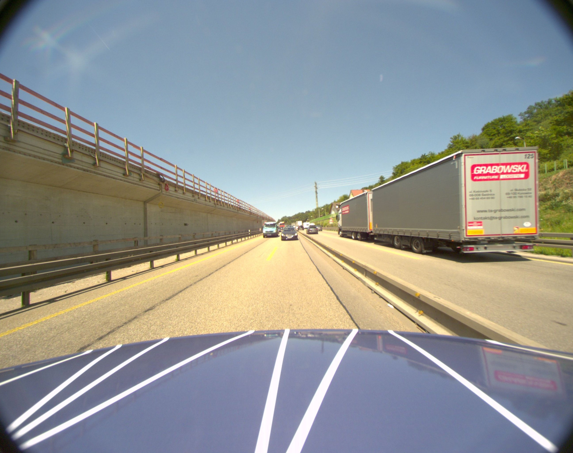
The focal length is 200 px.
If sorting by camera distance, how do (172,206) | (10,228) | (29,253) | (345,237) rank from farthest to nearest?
(345,237) → (172,206) → (10,228) → (29,253)

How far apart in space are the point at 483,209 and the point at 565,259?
102 inches

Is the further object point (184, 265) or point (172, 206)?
point (172, 206)

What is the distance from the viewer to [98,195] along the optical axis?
33.0ft

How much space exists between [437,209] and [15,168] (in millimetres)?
15174

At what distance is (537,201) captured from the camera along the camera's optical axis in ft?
19.0

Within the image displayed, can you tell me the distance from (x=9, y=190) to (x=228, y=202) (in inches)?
821

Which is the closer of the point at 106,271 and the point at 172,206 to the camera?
the point at 106,271

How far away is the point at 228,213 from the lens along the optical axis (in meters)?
28.5

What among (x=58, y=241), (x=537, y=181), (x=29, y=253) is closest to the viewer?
(x=537, y=181)

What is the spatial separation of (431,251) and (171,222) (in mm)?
17235

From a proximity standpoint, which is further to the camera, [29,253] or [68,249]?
[68,249]

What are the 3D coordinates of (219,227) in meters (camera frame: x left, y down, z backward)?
(9.08, -0.22, -26.89)

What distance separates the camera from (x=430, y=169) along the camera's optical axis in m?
8.59

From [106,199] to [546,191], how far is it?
17711 mm

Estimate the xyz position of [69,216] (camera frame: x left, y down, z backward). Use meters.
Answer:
(9.54, -0.55, -8.82)

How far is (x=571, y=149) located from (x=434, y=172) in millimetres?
41828

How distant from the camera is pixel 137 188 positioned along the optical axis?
11372 millimetres

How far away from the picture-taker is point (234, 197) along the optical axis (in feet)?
99.4

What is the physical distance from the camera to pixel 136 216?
12.7 metres

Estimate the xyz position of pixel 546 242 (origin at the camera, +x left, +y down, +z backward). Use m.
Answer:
(-7.50, 0.39, -5.84)

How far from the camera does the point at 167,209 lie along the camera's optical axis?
1566 centimetres

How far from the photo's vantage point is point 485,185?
20.3ft
